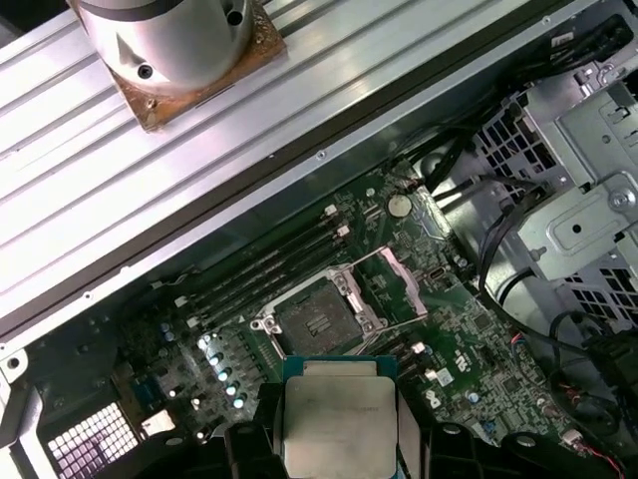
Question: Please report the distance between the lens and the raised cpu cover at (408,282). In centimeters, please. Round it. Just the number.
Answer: 29

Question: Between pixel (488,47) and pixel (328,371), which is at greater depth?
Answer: pixel (488,47)

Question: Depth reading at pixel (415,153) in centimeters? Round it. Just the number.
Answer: 36

